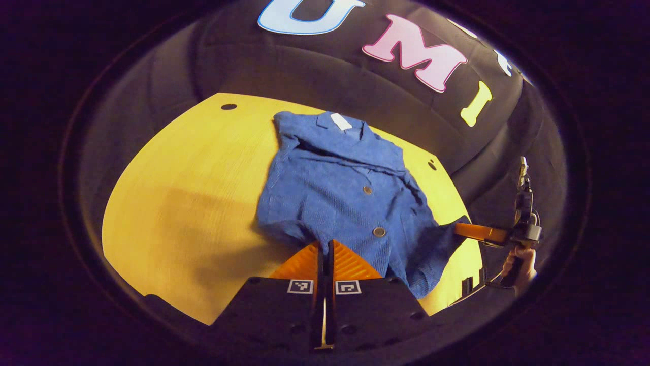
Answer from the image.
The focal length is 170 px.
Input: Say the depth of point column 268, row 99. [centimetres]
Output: Looks like 44.7 centimetres.
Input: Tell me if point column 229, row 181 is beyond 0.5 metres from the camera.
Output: no
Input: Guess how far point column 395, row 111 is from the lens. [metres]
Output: Maybe 0.500 metres.
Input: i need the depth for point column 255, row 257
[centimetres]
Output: About 16.9 centimetres from the camera.
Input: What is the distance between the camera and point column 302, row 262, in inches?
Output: That's 4.1 inches.
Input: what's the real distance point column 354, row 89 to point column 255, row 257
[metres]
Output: It's about 0.568 metres.
